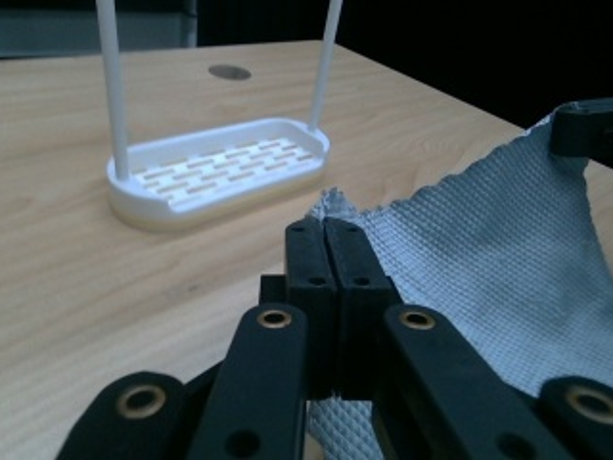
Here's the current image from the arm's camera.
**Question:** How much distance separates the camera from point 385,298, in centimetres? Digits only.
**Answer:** 8

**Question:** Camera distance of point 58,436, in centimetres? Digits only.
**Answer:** 15

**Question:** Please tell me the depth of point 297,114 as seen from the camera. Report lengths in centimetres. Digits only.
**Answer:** 42

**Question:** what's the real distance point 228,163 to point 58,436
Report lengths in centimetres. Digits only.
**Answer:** 20

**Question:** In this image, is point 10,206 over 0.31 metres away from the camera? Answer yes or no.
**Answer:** No.

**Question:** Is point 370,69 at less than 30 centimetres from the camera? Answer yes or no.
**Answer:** No.

